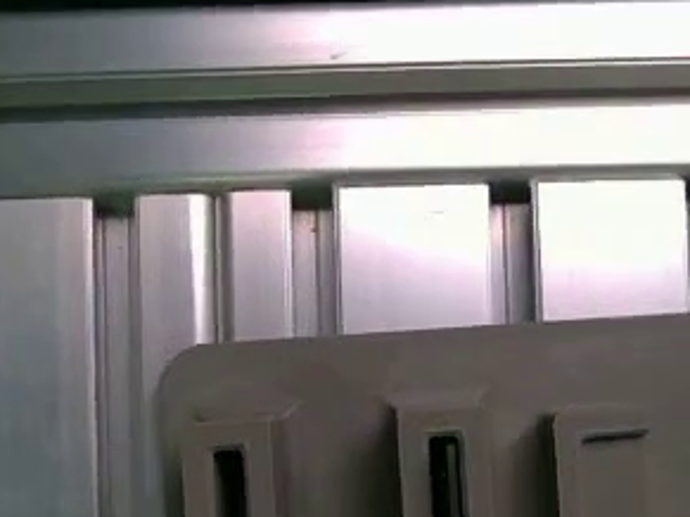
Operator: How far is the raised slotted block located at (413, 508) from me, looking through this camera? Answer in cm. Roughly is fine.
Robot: 16 cm
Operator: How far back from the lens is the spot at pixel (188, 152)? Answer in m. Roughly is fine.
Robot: 0.19 m
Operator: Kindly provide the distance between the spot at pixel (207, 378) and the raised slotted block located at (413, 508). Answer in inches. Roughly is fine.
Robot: 2 in
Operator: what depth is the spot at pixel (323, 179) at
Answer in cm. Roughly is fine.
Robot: 19 cm
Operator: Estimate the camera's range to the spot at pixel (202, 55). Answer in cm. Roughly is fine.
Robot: 20 cm
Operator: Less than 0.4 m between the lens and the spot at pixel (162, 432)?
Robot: Yes
